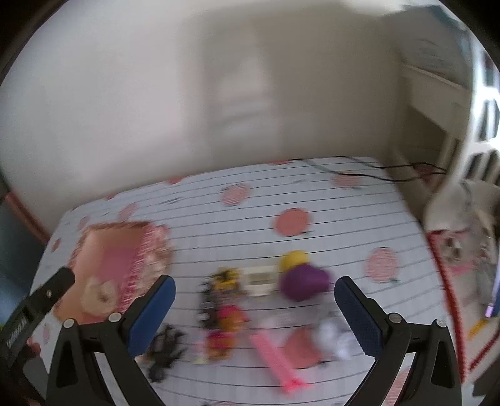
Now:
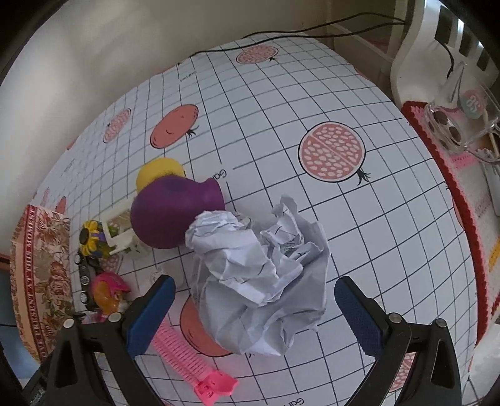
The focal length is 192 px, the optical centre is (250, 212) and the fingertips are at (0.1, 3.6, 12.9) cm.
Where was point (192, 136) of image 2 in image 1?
[307, 236]
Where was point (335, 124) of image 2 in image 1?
[387, 249]
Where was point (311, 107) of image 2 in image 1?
[377, 236]
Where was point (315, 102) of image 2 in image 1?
[379, 232]
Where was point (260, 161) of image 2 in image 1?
[345, 265]
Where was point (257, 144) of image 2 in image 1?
[345, 254]
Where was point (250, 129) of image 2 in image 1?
[342, 243]
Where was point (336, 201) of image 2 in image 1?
[377, 293]
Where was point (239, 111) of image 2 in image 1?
[337, 228]
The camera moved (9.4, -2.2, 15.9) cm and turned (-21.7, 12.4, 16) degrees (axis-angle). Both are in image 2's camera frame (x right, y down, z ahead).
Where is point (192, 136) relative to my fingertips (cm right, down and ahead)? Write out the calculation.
Same point in image 1: (307, 236)
Lens distortion: too large to triangulate
Depth ≈ 22.5 cm
Right of the camera ≈ -7.5 cm
Down from the camera ≈ -9.8 cm
From the fingertips = (right, down, depth) − fingertips = (-7.5, -9.8, 22.5) − (0.1, 3.6, 12.9) = (-7.6, -13.4, 9.6) cm
Is that point where the fingertips would close? no
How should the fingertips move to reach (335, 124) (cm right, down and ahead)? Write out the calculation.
Same point in image 1: (387, 249)
Lens distortion: too large to triangulate
Depth ≈ 17.2 cm
Right of the camera ≈ 8.9 cm
Down from the camera ≈ -9.3 cm
From the fingertips = (right, down, depth) − fingertips = (8.9, -9.3, 17.2) − (0.1, 3.6, 12.9) = (8.8, -12.9, 4.3) cm
Is that point where the fingertips would close? no
